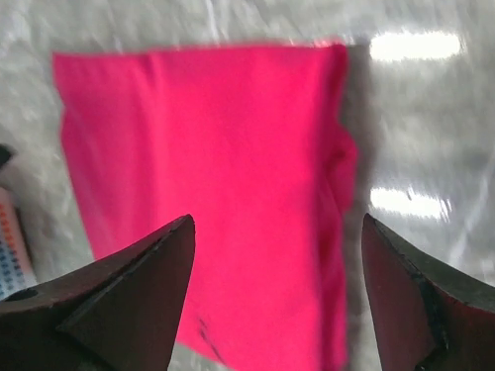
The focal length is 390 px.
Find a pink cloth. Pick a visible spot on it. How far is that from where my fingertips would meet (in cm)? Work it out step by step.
Where the fingertips would meet: at (276, 225), depth: about 14.9 cm
Pink cloth: at (228, 137), depth: about 21.7 cm
Ahead = object depth - fingertip depth = 21.7 - 14.9 = 6.8 cm
Right of the fingertips: about -2.9 cm
Down from the fingertips: about -4.1 cm
Total distance = sqrt(ahead^2 + right^2 + down^2) = sqrt(6.8^2 + (-2.9)^2 + (-4.1)^2) = 8.5 cm
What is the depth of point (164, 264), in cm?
11.3
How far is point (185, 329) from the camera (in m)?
0.279
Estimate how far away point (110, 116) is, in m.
0.283
